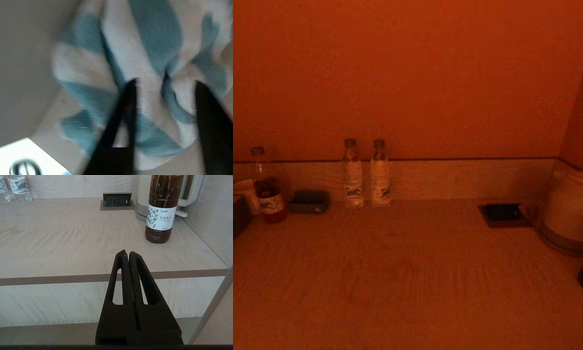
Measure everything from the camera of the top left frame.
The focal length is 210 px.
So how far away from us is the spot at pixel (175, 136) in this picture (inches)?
7.6 inches
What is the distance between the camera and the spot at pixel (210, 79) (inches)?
6.7 inches
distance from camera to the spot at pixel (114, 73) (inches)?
7.0 inches
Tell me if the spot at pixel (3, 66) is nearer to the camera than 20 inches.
yes
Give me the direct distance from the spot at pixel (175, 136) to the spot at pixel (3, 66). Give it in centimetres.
16.1 centimetres
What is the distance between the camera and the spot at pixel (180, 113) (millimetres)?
183 millimetres
